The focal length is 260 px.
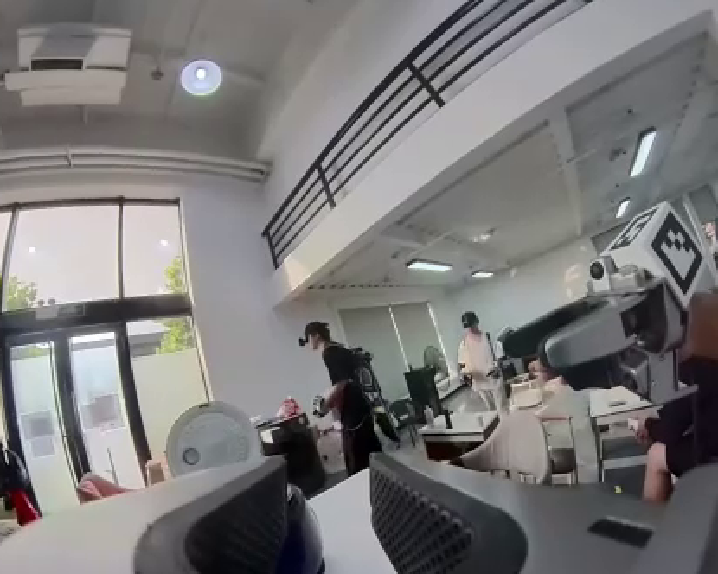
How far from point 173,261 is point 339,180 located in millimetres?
2614

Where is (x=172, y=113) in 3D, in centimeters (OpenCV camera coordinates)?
(-291.8, -301.3, 335.4)

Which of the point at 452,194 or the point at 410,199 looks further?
the point at 452,194

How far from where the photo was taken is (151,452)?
2.101m

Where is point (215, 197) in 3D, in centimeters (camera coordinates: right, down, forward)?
(-232.5, -155.4, 392.4)

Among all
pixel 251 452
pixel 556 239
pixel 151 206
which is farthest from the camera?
pixel 556 239

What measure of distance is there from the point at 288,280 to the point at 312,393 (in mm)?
1714

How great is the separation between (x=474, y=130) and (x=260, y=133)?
358.5 cm

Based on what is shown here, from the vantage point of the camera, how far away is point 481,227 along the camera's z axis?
3895mm

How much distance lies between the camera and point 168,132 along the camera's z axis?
11.420ft

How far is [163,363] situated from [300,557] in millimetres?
3372

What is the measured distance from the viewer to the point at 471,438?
5.745 ft

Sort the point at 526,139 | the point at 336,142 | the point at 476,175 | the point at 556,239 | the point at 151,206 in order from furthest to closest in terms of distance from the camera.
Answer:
the point at 556,239, the point at 151,206, the point at 336,142, the point at 476,175, the point at 526,139

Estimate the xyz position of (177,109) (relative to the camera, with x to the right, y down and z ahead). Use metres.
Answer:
(-2.814, -3.045, 3.350)

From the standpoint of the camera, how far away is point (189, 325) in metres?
3.121

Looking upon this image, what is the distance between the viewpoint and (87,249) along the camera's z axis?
2479mm

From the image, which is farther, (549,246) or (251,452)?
(549,246)

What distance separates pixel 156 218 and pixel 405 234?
3.674 m

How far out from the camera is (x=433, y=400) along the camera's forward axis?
4.349 m

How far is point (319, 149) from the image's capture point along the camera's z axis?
10.875ft

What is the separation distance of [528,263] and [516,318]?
137.6cm

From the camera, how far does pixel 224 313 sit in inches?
128.92
